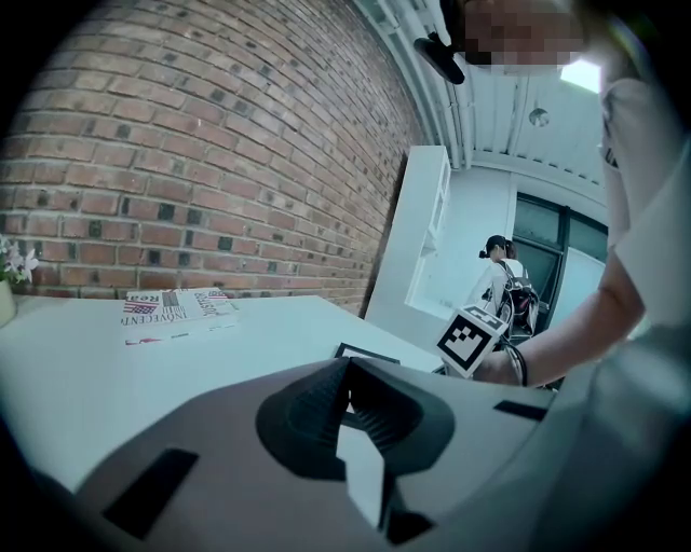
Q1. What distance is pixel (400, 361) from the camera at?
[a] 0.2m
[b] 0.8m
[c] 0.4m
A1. c

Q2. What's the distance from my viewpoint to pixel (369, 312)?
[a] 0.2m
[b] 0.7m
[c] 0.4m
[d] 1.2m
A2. d

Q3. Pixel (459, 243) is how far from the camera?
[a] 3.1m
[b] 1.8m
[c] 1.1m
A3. b

